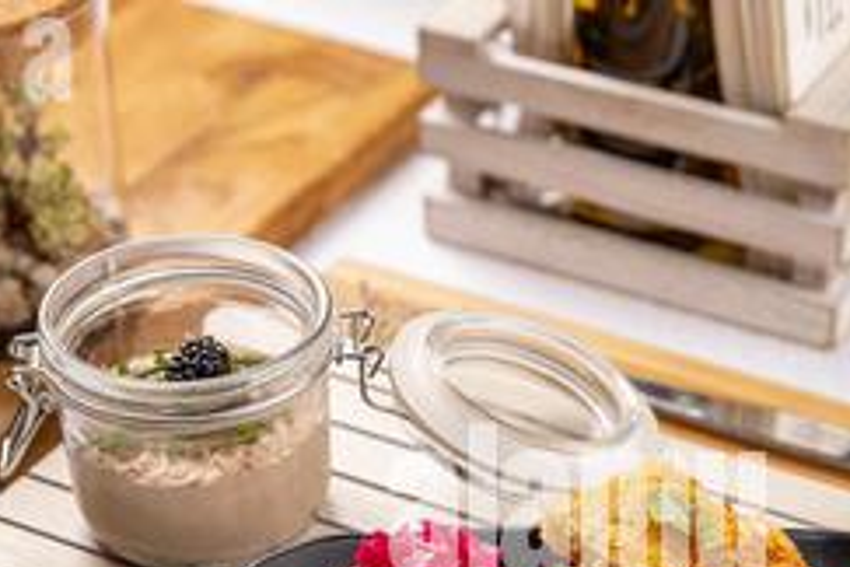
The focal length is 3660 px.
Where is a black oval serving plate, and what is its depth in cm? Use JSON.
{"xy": [820, 551], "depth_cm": 105.8}
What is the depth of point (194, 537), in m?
1.05
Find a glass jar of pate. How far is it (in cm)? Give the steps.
Position in the image: (187, 397)
Edges: (145, 239), (229, 565)
Size in the image = sqrt((229 - 145)**2 + (565 - 239)**2) = 337 px
True size ~ 9.6 cm
Depth = focal length * true size / size in the image = 3660 * 9.6 / 337 = 104.3 cm
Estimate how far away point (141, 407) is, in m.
1.02
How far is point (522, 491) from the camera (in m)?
1.05
